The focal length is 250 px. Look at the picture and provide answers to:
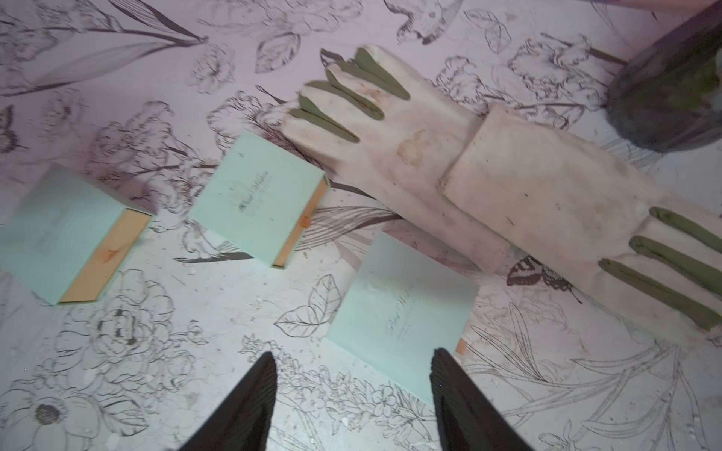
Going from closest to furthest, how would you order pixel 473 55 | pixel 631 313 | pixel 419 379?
pixel 419 379
pixel 631 313
pixel 473 55

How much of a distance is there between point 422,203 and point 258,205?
150 millimetres

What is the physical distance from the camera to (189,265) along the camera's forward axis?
0.249 meters

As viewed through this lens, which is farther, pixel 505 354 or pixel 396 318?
pixel 505 354

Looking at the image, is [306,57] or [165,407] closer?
[165,407]

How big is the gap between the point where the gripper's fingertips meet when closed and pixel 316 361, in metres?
0.151

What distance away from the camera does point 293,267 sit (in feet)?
0.804

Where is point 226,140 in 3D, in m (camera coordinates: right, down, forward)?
(-0.140, -0.082, 0.278)

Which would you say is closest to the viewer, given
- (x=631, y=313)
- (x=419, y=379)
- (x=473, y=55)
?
(x=419, y=379)

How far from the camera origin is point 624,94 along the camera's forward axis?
0.808ft

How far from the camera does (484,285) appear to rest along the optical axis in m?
0.236

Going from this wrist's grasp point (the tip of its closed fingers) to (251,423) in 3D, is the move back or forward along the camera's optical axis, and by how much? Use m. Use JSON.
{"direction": "back", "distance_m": 0.022}

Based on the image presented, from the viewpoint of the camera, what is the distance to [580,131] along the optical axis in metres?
0.266

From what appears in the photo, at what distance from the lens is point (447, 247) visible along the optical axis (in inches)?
9.66

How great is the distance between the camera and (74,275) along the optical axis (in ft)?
0.702

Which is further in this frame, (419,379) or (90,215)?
(90,215)

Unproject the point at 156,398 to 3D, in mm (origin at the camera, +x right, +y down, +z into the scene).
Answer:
(-176, 147, 224)

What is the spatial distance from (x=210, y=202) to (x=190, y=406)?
0.549ft

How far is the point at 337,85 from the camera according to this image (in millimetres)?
270

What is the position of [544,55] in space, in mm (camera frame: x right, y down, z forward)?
(217, -175, 288)

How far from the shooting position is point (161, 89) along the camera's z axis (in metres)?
0.296

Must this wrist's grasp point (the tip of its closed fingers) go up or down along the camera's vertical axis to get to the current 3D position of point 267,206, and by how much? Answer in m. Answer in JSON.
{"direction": "up", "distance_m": 0.063}

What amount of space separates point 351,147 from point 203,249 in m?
0.176

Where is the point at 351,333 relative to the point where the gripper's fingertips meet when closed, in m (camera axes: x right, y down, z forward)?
(-0.003, 0.031, 0.101)

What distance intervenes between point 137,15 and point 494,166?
46.2cm

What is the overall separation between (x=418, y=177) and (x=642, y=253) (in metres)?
0.206

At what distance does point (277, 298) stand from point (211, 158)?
15.8 centimetres
